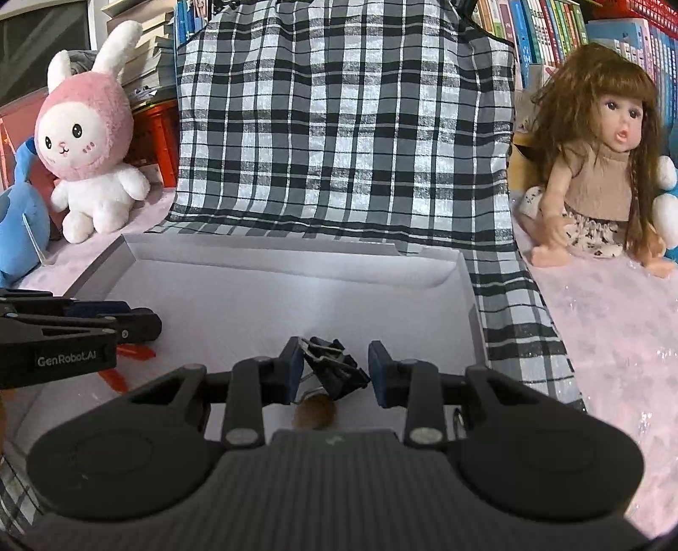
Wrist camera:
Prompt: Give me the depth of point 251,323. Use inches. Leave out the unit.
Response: 8.0

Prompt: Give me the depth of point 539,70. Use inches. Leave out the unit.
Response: 10.6

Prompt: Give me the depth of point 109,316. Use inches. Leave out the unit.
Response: 5.9

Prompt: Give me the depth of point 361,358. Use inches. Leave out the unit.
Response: 6.9

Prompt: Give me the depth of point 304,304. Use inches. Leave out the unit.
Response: 8.4

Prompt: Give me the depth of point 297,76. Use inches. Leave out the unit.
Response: 11.7

